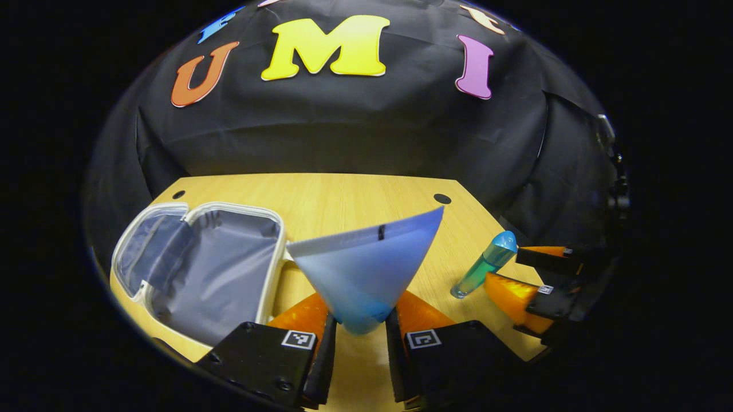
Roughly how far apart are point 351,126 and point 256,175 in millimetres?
339

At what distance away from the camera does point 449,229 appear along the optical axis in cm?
37.2

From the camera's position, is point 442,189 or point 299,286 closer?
point 299,286

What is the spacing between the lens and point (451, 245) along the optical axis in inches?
13.05

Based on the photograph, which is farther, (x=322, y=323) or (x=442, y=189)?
(x=442, y=189)

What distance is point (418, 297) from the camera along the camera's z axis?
0.111 metres

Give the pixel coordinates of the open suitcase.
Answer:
(212, 269)

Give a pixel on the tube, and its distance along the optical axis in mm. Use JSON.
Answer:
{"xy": [366, 269], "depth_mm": 63}

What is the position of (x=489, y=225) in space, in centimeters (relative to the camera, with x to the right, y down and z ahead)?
(32.8, 5.2, 39.8)

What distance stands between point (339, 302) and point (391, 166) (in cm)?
52.4

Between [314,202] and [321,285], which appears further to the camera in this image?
[314,202]

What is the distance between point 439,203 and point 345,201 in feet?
0.820

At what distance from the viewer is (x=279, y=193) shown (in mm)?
427

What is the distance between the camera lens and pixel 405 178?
56.9cm

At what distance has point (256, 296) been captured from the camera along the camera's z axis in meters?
0.190

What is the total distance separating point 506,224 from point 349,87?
0.808 m

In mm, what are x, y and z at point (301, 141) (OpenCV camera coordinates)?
(-181, -215, 458)

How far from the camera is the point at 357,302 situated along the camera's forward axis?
75 mm

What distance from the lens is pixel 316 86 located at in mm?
360
